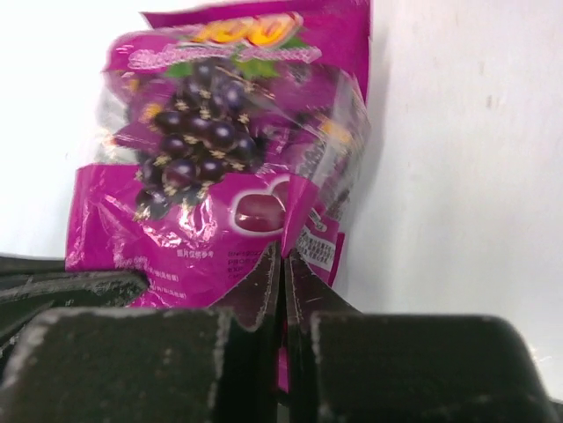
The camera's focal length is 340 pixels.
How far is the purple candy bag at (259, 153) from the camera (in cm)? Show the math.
Actual span ≈ 12.3 cm
Endpoints: (97, 152), (361, 154)
Apparent span = √((361 - 97)² + (154 - 152)²) = 264 px
Distance = focal length · actual span / apparent span = 340 · 12.3 / 264 = 15.8 cm
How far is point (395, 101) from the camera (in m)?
0.198
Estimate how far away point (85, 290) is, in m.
0.144
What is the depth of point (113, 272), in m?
0.150
